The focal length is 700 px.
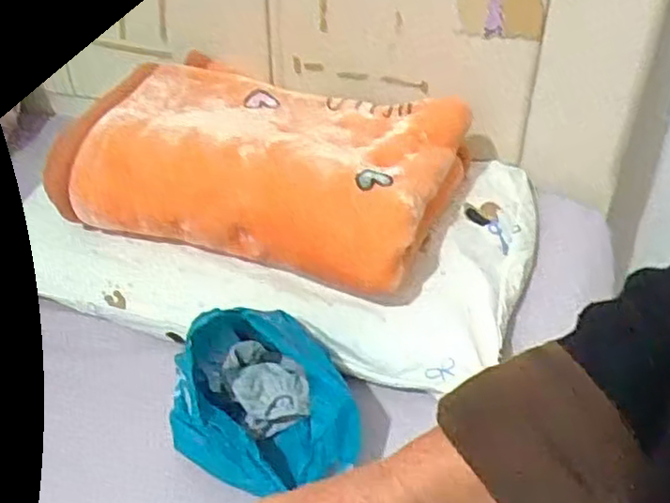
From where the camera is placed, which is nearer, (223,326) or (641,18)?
(223,326)

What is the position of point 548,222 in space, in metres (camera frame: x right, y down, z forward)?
(0.310, -0.042, 1.013)

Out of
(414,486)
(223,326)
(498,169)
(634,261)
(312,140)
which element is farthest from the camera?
(634,261)

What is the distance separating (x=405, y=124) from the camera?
0.837 m

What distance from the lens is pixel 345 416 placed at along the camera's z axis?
747mm

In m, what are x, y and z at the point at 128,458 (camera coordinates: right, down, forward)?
(-0.257, 0.257, 0.868)

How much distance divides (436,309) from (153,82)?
46.7 centimetres

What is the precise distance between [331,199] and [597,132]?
0.437m

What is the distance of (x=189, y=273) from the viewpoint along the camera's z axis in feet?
2.798

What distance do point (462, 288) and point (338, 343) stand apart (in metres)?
0.160

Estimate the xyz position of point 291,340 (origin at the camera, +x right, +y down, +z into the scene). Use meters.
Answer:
(-0.046, 0.093, 0.734)

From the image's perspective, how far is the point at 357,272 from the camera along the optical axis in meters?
0.766

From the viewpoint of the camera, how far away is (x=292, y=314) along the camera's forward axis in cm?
80.4

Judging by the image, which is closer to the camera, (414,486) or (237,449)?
(414,486)

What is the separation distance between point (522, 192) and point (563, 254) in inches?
6.08

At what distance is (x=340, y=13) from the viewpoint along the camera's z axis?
0.979 meters

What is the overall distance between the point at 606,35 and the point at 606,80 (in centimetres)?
6.9

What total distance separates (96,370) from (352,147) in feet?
1.385

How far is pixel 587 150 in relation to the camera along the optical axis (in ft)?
3.148

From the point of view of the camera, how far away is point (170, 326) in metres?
0.853

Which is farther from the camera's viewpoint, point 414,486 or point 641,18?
point 641,18

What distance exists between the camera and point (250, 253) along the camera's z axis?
2.634 feet

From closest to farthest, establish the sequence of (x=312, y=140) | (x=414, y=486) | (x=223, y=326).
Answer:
(x=414, y=486) < (x=223, y=326) < (x=312, y=140)
